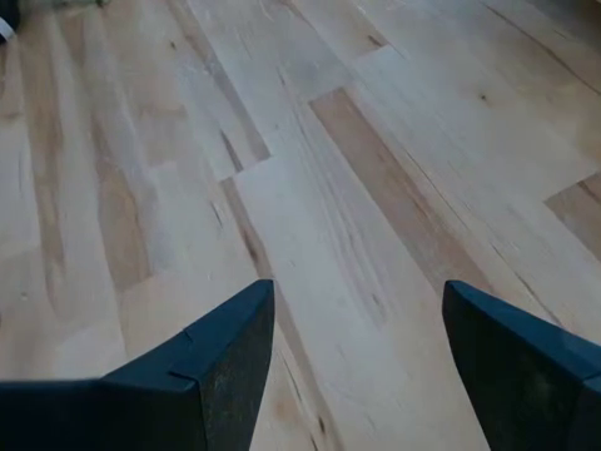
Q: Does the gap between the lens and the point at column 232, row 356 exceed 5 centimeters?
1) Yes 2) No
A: 1) Yes
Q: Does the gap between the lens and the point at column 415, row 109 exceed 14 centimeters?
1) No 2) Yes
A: 2) Yes
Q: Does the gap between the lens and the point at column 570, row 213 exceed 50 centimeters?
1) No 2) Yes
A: 1) No
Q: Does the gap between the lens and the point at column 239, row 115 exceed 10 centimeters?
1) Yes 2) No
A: 1) Yes
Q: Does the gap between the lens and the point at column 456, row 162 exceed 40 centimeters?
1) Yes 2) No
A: 2) No
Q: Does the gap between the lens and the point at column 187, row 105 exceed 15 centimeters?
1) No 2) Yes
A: 2) Yes
